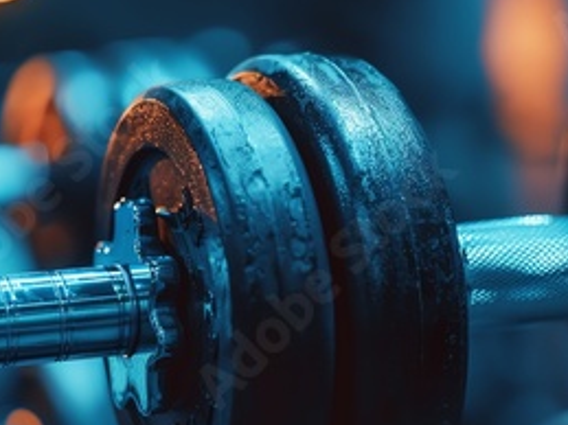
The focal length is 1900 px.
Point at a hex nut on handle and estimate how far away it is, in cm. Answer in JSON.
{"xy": [150, 292], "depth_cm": 53.6}
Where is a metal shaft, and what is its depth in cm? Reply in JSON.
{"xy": [496, 285], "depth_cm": 57.6}
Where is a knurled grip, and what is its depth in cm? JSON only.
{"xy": [564, 266], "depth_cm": 59.3}
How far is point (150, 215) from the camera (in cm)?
54.6
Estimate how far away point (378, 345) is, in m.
0.504
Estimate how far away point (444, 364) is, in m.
0.512
